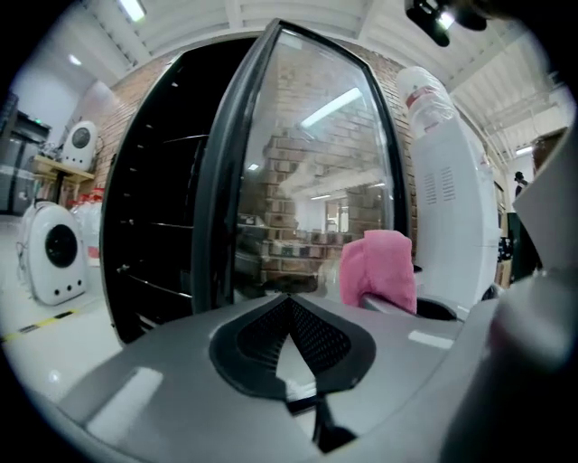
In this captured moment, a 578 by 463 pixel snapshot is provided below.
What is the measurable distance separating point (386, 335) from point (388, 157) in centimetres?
36.6

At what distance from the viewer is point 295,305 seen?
94 millimetres

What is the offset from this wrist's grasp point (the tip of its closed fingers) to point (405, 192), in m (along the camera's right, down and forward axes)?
(0.248, -0.133, 0.130)

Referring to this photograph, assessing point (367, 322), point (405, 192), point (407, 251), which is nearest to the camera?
point (367, 322)

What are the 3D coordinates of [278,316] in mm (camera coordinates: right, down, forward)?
(-8, 64, 89)

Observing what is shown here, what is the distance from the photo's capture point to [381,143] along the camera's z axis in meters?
0.273

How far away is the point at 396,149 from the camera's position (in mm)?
249

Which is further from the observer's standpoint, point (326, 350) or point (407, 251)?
point (407, 251)

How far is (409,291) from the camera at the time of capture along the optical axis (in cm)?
9.2

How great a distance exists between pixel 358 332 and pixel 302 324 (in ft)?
0.151

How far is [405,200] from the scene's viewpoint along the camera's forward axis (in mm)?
239

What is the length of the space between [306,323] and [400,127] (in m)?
1.154

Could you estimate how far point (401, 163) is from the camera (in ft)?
0.800

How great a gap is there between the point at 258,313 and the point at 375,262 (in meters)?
0.113

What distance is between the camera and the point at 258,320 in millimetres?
67

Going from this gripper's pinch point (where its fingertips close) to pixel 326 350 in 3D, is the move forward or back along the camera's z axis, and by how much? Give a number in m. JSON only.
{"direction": "back", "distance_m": 0.052}

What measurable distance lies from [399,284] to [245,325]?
0.423 feet

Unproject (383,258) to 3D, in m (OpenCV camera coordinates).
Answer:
(0.090, 0.028, 0.113)

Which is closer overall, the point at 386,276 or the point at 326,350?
the point at 326,350

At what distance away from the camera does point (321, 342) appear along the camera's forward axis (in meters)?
0.064

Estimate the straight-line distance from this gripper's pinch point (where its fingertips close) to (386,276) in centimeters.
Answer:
8.4

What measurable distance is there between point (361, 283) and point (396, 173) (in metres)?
0.281

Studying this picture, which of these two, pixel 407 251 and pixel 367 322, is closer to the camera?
pixel 367 322

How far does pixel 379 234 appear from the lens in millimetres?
125

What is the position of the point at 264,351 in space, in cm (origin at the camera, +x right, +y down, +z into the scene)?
(-1.6, 7.8, 6.8)

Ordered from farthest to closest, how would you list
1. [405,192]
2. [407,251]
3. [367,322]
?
[405,192], [407,251], [367,322]
